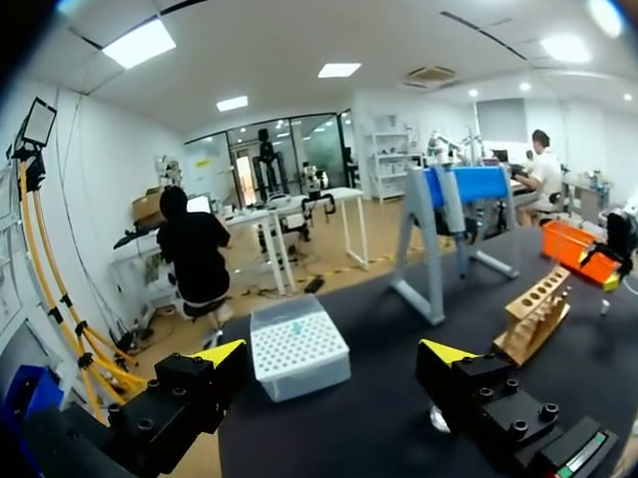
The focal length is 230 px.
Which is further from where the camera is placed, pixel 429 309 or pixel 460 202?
pixel 429 309

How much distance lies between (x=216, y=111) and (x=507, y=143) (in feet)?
21.790

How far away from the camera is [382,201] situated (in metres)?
4.658

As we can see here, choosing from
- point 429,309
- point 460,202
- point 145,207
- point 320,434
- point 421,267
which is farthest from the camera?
point 145,207

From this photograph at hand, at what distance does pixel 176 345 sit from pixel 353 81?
15.897 feet

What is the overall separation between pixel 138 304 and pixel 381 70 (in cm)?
483.7

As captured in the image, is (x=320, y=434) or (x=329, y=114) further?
(x=329, y=114)

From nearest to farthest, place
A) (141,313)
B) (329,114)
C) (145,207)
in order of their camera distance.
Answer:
1. (141,313)
2. (145,207)
3. (329,114)

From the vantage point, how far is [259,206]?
1.974 meters

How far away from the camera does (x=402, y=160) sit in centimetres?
458.2

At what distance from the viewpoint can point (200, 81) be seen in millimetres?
2503

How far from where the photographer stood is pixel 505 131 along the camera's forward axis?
3.869m

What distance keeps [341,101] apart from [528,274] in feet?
18.934

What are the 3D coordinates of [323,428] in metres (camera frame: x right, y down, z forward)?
(0.003, 0.242, 0.228)

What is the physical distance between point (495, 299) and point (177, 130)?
19.578ft

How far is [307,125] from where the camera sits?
17.819 ft

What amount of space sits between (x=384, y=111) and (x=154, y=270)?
4961 millimetres

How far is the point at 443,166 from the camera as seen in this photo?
33.6 cm

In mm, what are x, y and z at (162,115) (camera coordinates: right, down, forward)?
(-2850, -2298, 3101)

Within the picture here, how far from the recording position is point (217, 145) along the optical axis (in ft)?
16.548

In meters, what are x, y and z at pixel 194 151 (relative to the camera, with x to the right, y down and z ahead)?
(-3.096, -2.233, 4.928)

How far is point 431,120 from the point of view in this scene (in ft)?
14.753

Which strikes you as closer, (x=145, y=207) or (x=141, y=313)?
(x=141, y=313)
